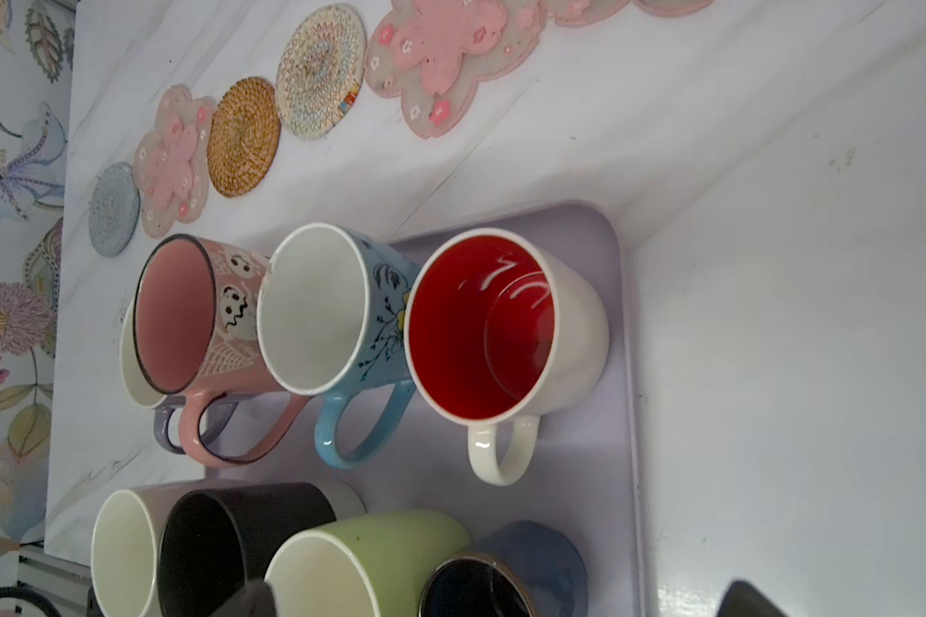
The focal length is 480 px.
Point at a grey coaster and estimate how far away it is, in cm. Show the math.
Location: (115, 204)
Endpoints: (111, 257), (117, 162)
Size in the image = √((117 - 111)² + (257 - 162)²) = 95 px
Actual size ≈ 10.8 cm
Depth = focal length × actual size / size in the image = 480 × 10.8 / 95 = 54.6 cm
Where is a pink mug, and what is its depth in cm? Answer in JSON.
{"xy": [195, 337], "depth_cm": 27.6}
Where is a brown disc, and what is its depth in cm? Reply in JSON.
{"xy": [243, 139], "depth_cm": 45.3}
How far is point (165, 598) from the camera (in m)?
0.290
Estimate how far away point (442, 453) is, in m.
0.316
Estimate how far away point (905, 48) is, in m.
0.216
